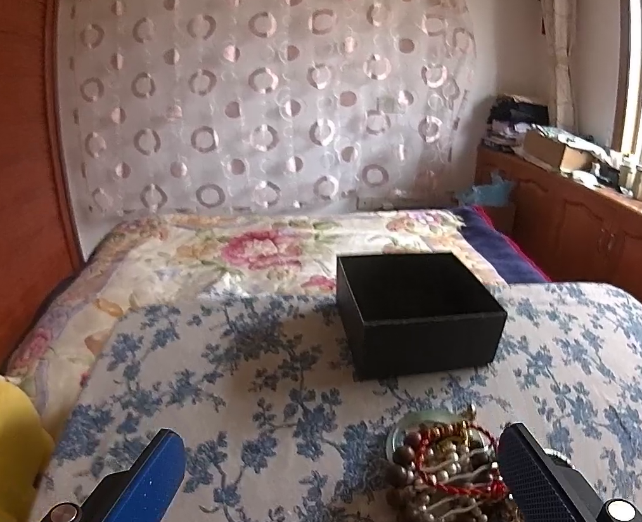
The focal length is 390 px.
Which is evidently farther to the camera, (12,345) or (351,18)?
(351,18)

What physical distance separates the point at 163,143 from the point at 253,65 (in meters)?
0.630

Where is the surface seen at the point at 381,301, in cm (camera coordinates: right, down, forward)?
(6.3, 4.2, 40.1)

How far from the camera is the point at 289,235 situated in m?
1.345

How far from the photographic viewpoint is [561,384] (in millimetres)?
290

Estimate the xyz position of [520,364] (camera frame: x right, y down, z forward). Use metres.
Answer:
(0.184, 0.091, 0.318)

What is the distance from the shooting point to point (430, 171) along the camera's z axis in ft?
7.153

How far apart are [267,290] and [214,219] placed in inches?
21.94

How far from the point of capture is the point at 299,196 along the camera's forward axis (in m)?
2.202

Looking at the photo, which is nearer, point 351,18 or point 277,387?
point 277,387

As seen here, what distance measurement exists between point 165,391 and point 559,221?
1.805 m

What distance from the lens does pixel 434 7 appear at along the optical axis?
5.988 ft

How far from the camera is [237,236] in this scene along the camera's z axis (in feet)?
4.404

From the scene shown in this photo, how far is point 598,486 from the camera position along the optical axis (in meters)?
0.189

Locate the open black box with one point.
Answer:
(423, 314)

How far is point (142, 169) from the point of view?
1978 mm

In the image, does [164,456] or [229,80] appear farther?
[229,80]

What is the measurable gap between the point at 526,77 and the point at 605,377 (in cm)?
241.3
